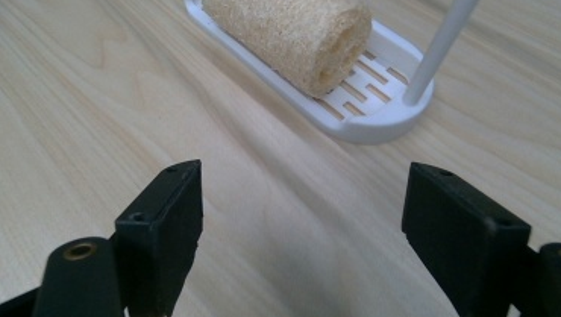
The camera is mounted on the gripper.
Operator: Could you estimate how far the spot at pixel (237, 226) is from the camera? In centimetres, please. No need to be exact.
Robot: Somewhere near 14 centimetres.
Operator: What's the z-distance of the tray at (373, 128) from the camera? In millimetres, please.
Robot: Looks like 153 millimetres.
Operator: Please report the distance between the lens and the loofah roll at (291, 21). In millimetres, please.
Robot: Roughly 147 millimetres.
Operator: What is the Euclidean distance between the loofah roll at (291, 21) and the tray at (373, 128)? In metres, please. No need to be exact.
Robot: Best guess: 0.06 metres.
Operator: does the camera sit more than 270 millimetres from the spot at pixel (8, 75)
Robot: no
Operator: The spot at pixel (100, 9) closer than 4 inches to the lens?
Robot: no
